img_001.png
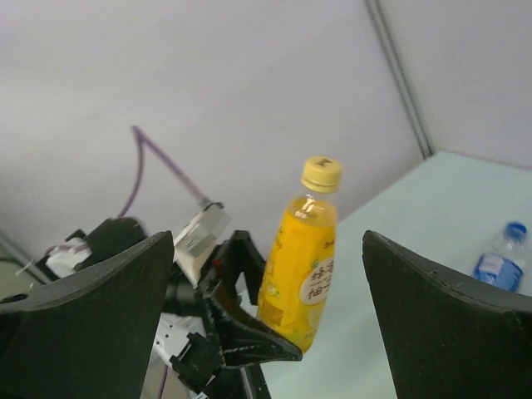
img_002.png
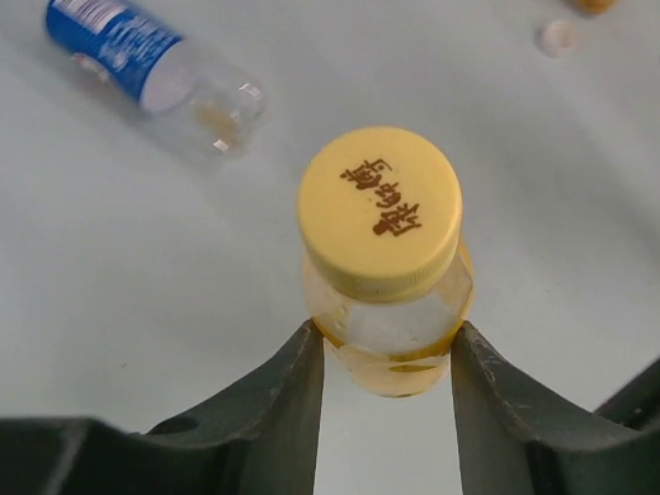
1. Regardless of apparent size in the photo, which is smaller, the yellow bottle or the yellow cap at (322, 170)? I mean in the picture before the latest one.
The yellow cap
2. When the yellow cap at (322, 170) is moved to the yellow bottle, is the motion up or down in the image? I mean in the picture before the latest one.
Down
